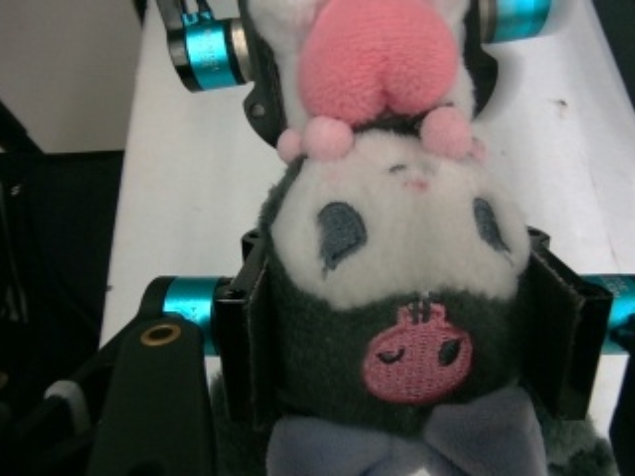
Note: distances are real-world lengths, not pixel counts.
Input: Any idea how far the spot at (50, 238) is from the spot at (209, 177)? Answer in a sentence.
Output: The distance separating the spot at (50, 238) and the spot at (209, 177) is roughly 242 millimeters.
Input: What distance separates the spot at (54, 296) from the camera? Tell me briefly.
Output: The scene depth at the spot at (54, 296) is 388 millimeters.
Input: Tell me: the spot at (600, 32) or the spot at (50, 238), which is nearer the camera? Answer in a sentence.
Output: Measured from the camera, the closer of the spot at (600, 32) and the spot at (50, 238) is the spot at (600, 32).
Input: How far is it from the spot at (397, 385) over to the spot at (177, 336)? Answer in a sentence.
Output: The distance from the spot at (397, 385) to the spot at (177, 336) is 34 millimeters.
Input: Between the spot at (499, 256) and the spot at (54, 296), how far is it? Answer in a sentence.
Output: A straight line from the spot at (54, 296) to the spot at (499, 256) would be 416 millimeters long.
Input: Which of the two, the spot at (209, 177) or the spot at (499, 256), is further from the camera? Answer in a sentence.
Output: Of the spot at (209, 177) and the spot at (499, 256), the one farther from the camera is the spot at (209, 177).
